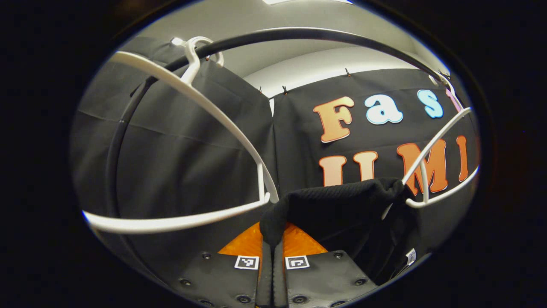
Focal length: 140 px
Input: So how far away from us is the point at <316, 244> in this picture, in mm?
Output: Roughly 79 millimetres.
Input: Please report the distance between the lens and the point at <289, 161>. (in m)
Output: It's roughly 0.855 metres from the lens.
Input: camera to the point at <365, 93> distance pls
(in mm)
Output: 632 millimetres.
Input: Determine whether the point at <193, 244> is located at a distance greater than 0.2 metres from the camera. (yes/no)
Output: yes
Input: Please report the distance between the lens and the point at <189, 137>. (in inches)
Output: Depth: 19.4 inches.
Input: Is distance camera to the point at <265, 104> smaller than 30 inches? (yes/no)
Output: no
